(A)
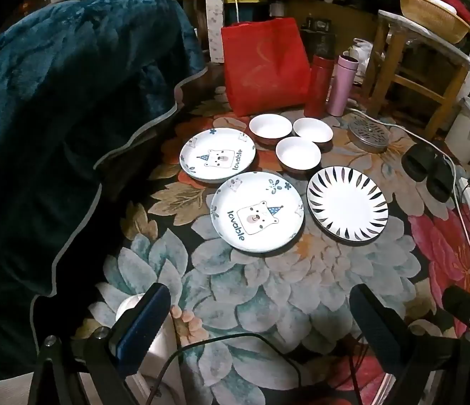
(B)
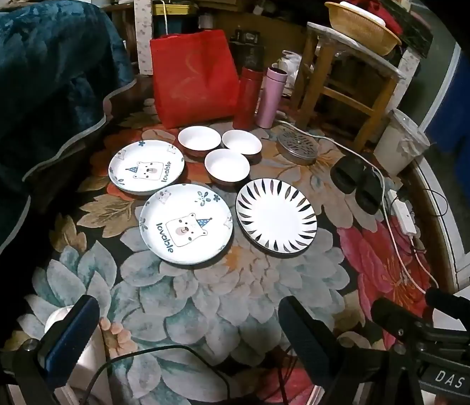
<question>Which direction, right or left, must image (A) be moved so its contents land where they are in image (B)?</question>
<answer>left</answer>
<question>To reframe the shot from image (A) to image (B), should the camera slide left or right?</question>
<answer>right</answer>
